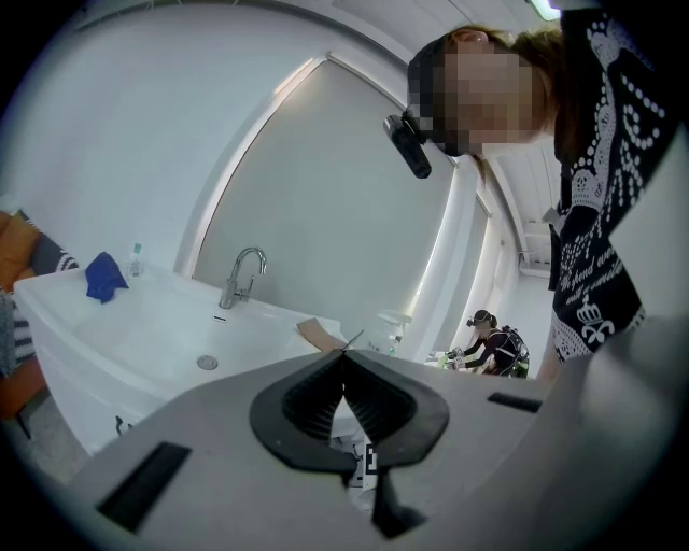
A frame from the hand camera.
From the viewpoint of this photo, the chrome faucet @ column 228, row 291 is 524 millimeters away.
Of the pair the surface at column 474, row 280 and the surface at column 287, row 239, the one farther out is the surface at column 474, row 280.
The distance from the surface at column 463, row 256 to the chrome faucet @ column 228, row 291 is 1773 millimeters.
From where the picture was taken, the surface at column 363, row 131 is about 898 millimeters away.
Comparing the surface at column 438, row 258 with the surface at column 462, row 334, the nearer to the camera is the surface at column 438, row 258.
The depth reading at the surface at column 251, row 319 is 564 millimeters.
